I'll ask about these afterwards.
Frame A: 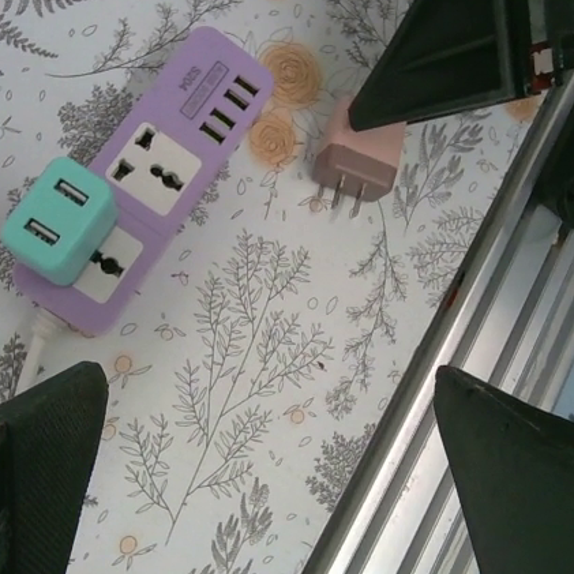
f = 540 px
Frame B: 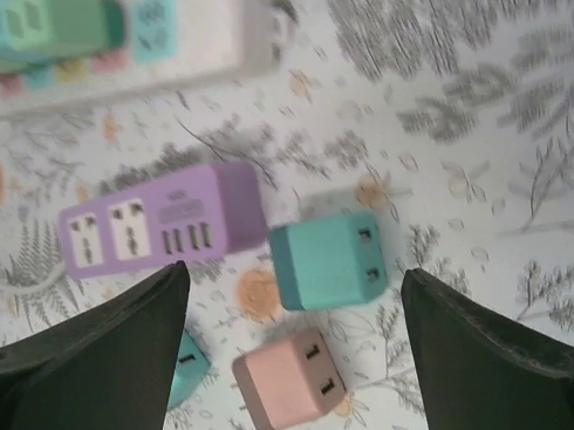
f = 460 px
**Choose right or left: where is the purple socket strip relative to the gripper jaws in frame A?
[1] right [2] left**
[2]

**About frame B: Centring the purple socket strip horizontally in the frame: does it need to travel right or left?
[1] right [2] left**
[1]

